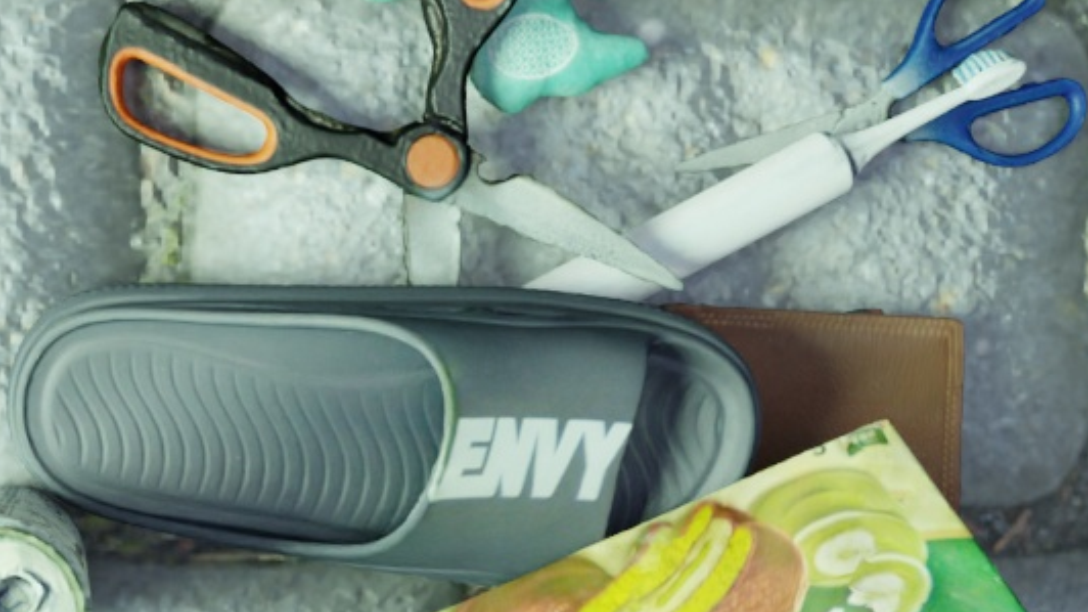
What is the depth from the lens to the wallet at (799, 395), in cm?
72.5
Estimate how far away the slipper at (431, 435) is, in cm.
64.9
